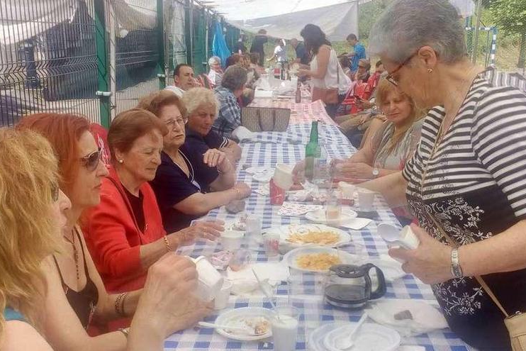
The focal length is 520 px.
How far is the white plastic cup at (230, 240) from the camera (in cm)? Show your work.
Edge pixels: (220, 238), (243, 238)
Real size ~ 10.0 cm
Size in pixels = 243 - 220 = 23 px
Distance from the camera = focal length * real size / size in pixels = 520 * 10.0 / 23 = 226.1 cm
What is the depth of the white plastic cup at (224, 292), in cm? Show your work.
Edge pixels: (227, 279), (218, 310)
Real size ~ 10.4 cm
Size in pixels = sqrt((227 - 218)**2 + (310 - 279)**2) = 32 px
Distance from the camera = focal length * real size / size in pixels = 520 * 10.4 / 32 = 169.0 cm
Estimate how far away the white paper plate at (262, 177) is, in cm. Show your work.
Edge pixels: (251, 177), (272, 176)
Real size ~ 15.0 cm
Size in pixels = sqrt((272 - 251)**2 + (177 - 176)**2) = 21 px
Distance from the camera = focal length * real size / size in pixels = 520 * 15.0 / 21 = 371.4 cm
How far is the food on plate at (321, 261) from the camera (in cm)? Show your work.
Edge pixels: (295, 263), (340, 259)
Real size ~ 17.8 cm
Size in pixels = sqrt((340 - 295)**2 + (263 - 259)**2) = 45 px
Distance from the camera = focal length * real size / size in pixels = 520 * 17.8 / 45 = 205.7 cm
